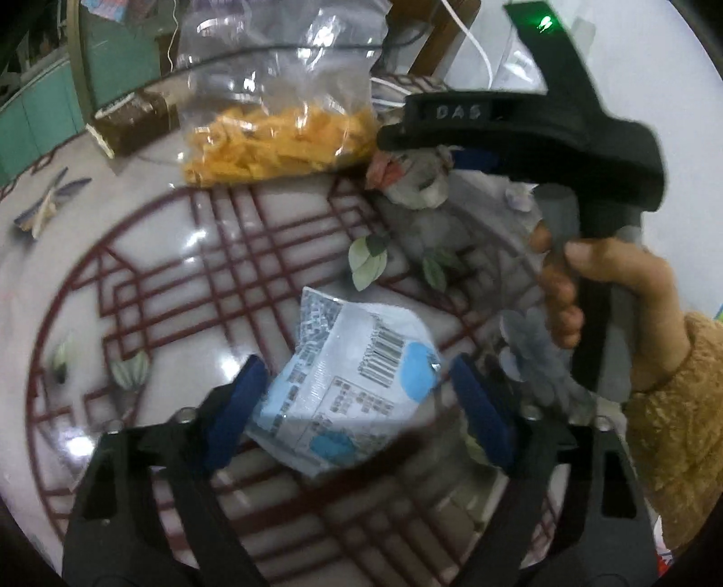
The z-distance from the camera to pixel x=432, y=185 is 18 cm.
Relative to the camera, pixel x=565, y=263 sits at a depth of 11 cm.
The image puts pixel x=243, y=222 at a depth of 16 cm.
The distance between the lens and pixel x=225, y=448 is 7 cm.
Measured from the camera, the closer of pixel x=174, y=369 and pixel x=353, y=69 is pixel x=174, y=369.
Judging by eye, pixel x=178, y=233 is 15 cm from the camera.
